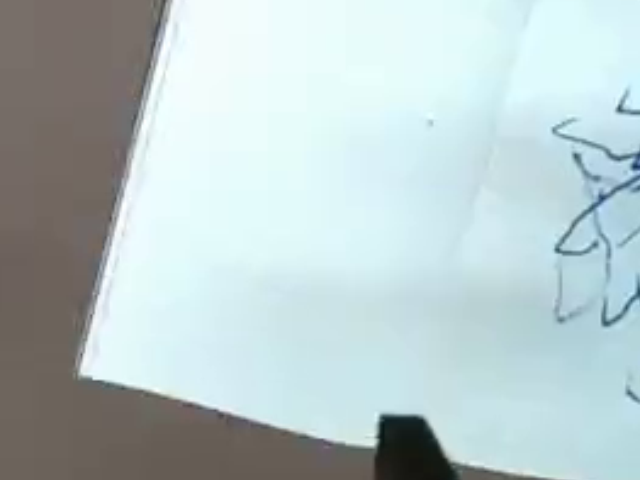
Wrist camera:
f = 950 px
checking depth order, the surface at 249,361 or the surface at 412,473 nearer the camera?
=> surface at 412,473
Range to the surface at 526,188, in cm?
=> 41.1
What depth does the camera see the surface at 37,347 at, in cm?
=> 39.4
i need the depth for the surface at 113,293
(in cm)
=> 39.1
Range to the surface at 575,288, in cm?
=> 42.8
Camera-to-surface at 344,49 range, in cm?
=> 38.0
